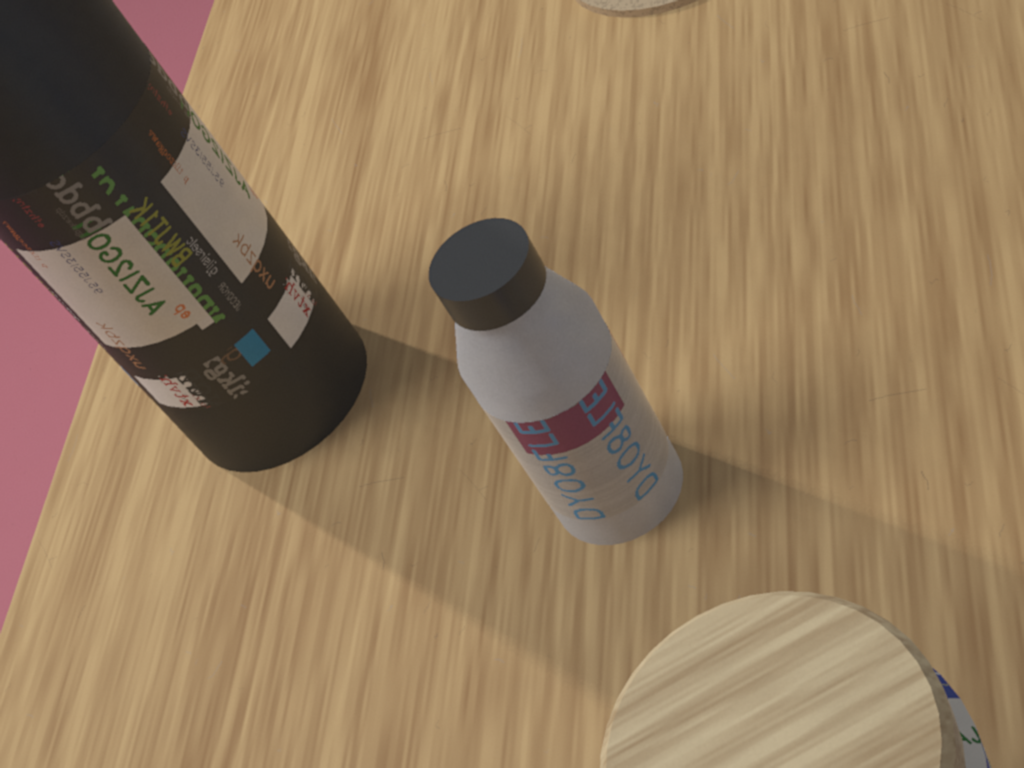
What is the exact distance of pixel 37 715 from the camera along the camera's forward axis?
1.745 ft

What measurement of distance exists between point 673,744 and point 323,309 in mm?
301

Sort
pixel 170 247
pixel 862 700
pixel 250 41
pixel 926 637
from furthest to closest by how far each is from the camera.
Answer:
pixel 250 41
pixel 170 247
pixel 926 637
pixel 862 700

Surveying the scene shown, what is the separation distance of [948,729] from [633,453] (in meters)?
0.20

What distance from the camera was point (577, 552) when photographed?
0.48 metres

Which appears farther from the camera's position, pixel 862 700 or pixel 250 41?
pixel 250 41

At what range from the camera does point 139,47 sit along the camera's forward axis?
0.47m

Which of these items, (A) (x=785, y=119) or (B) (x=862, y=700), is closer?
(B) (x=862, y=700)

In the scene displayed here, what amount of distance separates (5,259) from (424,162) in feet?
5.88

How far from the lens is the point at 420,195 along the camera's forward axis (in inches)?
24.66

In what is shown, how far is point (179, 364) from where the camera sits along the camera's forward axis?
51.6cm

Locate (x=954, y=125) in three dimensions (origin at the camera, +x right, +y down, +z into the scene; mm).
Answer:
(156, -91, 531)

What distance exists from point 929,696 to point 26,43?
30.8 centimetres

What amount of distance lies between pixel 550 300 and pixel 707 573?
10.3 cm

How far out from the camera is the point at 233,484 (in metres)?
0.56

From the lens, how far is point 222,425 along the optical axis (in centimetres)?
54.2

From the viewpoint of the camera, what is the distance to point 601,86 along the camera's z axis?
62.3cm

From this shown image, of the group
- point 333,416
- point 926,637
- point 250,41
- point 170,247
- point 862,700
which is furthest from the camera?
point 250,41

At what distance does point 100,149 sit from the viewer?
1.493ft

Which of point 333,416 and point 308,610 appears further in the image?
point 333,416

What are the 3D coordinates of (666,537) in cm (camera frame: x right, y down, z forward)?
(4.8, 4.8, 47.2)

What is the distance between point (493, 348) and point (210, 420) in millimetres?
163

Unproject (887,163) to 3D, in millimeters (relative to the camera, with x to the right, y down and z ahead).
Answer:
(133, -78, 532)
